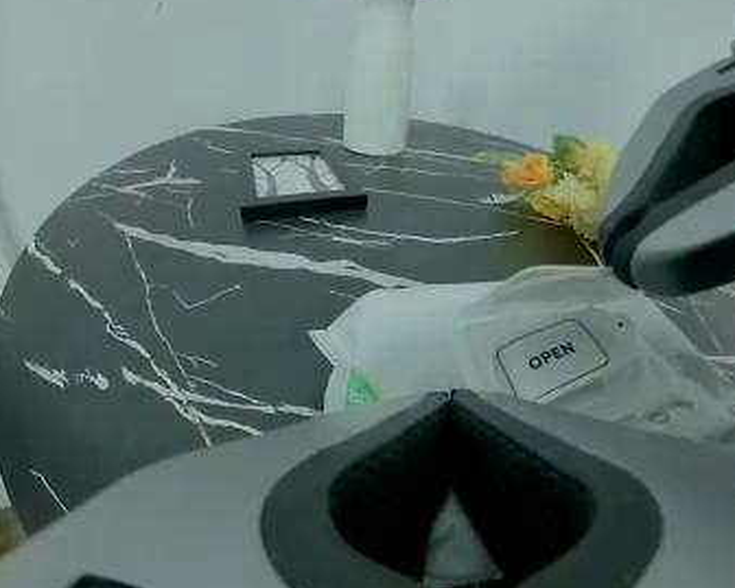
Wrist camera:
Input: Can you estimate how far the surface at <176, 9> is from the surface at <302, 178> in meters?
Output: approximately 0.382 m
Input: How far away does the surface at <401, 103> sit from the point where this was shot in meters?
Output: approximately 0.402 m
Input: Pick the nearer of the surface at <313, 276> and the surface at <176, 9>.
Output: the surface at <313, 276>
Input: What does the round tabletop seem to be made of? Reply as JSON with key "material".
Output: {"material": "marble or marble-look stone"}
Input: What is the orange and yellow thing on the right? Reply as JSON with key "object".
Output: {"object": "flowers"}
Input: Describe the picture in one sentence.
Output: A gripper reaches over a round black table with white veins, holding a white soft pack marked OPEN, a small black-framed item, a white vase and some orange and yellow flowers.
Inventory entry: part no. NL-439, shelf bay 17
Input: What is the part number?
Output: The part number is NL-439.
